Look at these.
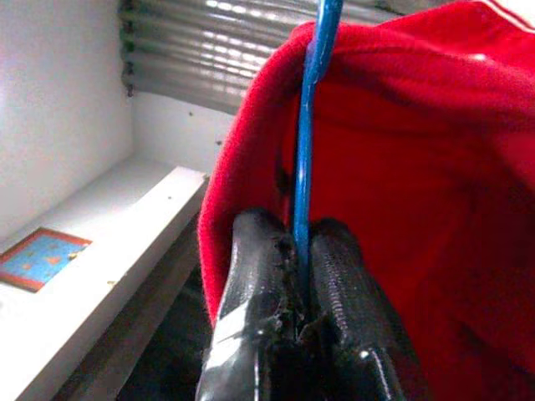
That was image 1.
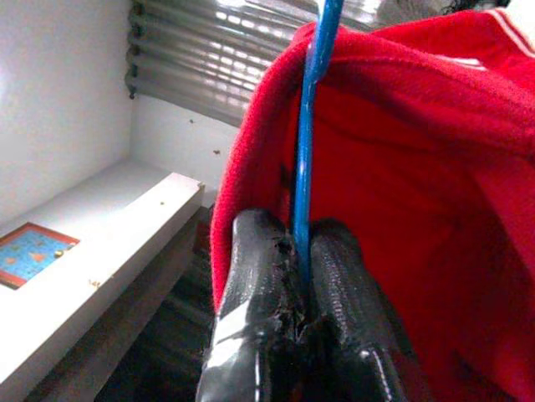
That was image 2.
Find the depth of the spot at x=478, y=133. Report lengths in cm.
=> approximately 9.5 cm
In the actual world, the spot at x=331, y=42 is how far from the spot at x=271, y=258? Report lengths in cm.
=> approximately 5.3 cm
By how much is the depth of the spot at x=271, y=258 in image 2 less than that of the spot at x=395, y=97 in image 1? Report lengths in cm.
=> 2.9 cm
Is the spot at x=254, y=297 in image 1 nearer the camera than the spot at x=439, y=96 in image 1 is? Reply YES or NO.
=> YES
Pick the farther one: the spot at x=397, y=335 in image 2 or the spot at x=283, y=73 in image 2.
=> the spot at x=283, y=73 in image 2
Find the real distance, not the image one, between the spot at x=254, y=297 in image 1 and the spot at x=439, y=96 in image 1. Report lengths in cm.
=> approximately 7.7 cm
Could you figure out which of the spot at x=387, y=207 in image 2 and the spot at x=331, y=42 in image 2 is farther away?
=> the spot at x=387, y=207 in image 2
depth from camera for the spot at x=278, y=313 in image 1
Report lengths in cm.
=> approximately 5.9 cm
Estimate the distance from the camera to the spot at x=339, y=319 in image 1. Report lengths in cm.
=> approximately 6.1 cm
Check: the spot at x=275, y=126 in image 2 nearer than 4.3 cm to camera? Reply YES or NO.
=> NO
